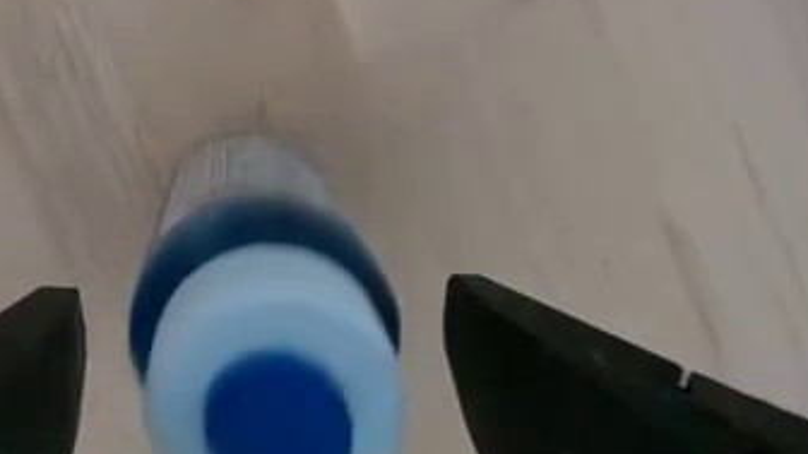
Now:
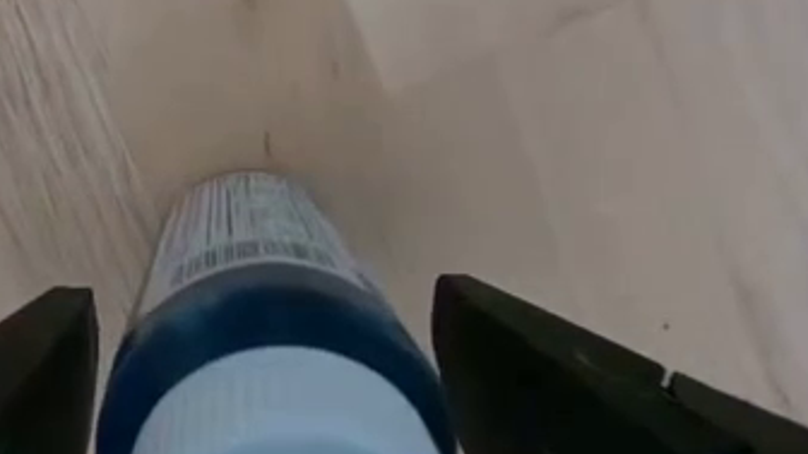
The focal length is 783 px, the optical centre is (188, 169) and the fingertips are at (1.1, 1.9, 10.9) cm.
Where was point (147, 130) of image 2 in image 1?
[157, 99]
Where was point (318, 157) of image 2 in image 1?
[305, 119]
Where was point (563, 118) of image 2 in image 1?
[516, 85]
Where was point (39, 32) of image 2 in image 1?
[64, 17]
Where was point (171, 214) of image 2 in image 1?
[180, 170]
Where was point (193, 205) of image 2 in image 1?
[198, 162]
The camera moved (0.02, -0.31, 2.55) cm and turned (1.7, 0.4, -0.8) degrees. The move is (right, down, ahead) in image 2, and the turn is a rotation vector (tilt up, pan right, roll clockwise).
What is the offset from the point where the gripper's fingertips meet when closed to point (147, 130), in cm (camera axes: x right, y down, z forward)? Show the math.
In image 1: (157, 99)
Lens distortion: small
Corrected for the turn = (157, 99) rotated by (-1.7, -0.4, 0.8) degrees = (152, 122)
Shift in y = 122 - 130 = -8 px, too small to triangulate
Depth ~ 15.1 cm
Right of the camera = (x - centre x) * depth / focal length = (147 - 188) * 15.1 / 783 = -0.8 cm
Down from the camera = (y - centre y) * depth / focal length = (130 - 169) * 15.1 / 783 = -0.8 cm
Offset = (right, down, depth) - fingertips = (-0.8, -0.8, 15.1) - (1.1, 1.9, 10.9) = (-1.9, -2.7, 4.2) cm
Would the fingertips close on that exact spot? no
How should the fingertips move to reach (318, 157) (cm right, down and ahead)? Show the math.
In image 1: (305, 119)
Lens distortion: small
Corrected for the turn = (305, 119) rotated by (-1.7, -0.4, 0.8) degrees = (300, 144)
Shift in x = 300 - 318 = -18 px
Pixels from centre = 300 - 188 = 112 px
Depth = (focal length * move right - pixels from centre * move ahead) / shift = (783 * 0.02 - 112 * 2.55) / (-18) = (15.66 - 285.6) / (-18) = -269.94 / (-18) = 15.0 cm
Right of the camera = (x - centre x) * depth / focal length = (318 - 188) * 15.0 / 783 = 2.5 cm
Down from the camera = (y - centre y) * depth / focal length = (157 - 169) * 15.0 / 783 = -0.2 cm
Offset = (right, down, depth) - fingertips = (2.5, -0.2, 15.0) - (1.1, 1.9, 10.9) = (1.4, -2.1, 4.1) cm
Would the fingertips close on that exact spot? no
